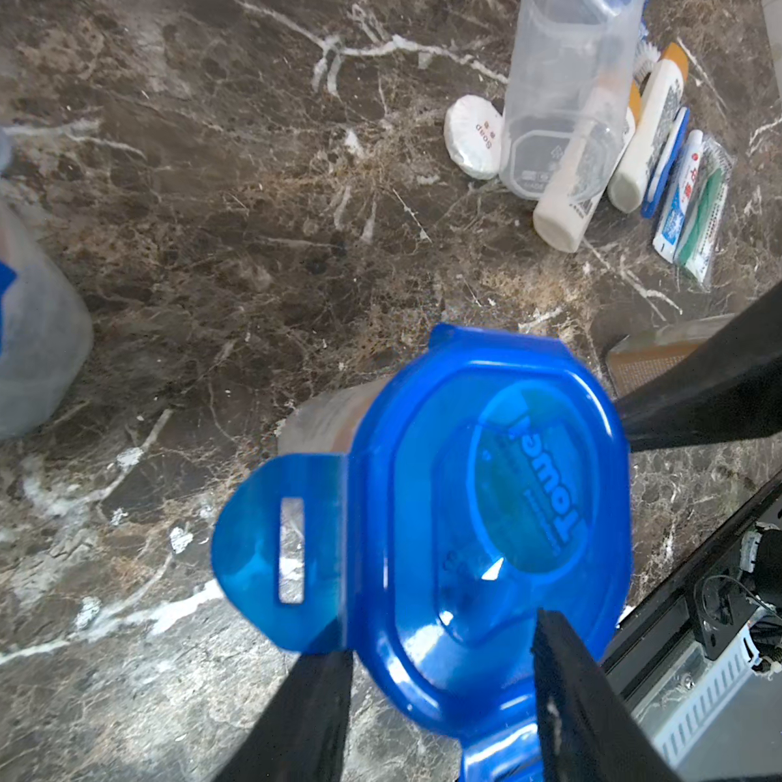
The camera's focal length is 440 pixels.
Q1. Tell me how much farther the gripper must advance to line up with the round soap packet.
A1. 24.4 centimetres.

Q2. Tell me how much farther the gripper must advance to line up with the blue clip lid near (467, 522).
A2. 1.0 centimetres.

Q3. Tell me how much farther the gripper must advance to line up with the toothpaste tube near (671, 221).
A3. 32.2 centimetres.

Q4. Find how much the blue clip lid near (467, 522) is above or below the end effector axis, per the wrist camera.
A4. Up by 2.1 centimetres.

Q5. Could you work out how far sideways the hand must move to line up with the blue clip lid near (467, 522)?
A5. Right by 0.5 centimetres.

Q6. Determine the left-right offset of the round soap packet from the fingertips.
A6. Right by 1.8 centimetres.

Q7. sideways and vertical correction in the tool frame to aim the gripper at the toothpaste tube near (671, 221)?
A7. Right by 19.2 centimetres, up by 4.2 centimetres.

